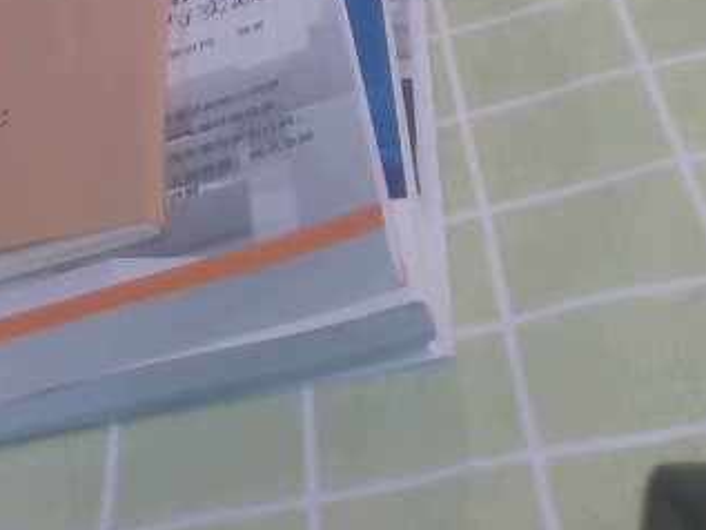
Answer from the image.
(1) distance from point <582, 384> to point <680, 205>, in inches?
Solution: approx. 2.2 inches
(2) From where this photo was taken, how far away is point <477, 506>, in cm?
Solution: approx. 27.8 centimeters
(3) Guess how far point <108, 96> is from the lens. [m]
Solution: approx. 0.366 meters
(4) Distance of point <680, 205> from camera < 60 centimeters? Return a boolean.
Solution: true
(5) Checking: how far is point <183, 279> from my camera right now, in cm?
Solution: approx. 30.7 centimeters
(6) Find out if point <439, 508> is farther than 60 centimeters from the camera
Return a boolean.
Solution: false
